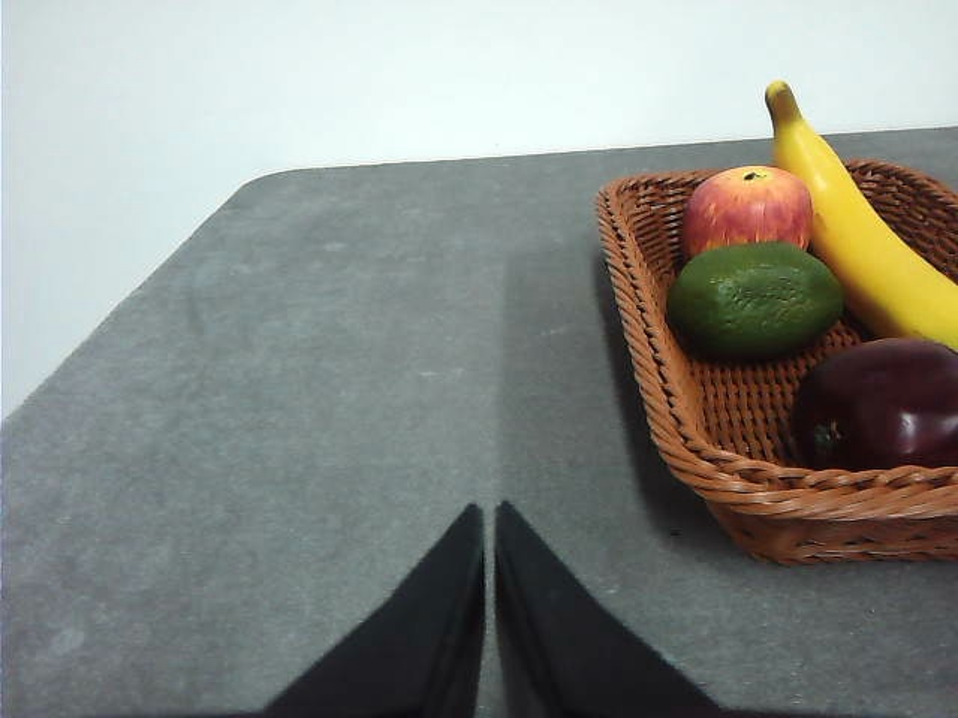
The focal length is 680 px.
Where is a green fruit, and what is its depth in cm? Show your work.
Location: (756, 299)
Opposite edges: (668, 305), (841, 296)
Size in the image = sqrt((841 - 668)^2 + (305 - 296)^2) = 173 px
Actual size ≈ 8.1 cm
Depth = focal length * actual size / size in the image = 680 * 8.1 / 173 = 31.8 cm
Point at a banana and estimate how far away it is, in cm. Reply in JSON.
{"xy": [895, 292], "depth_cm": 32.4}
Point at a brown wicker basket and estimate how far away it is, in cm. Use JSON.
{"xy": [716, 415], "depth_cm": 31.1}
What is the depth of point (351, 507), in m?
0.291
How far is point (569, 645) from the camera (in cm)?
7.7
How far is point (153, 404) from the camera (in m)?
0.368
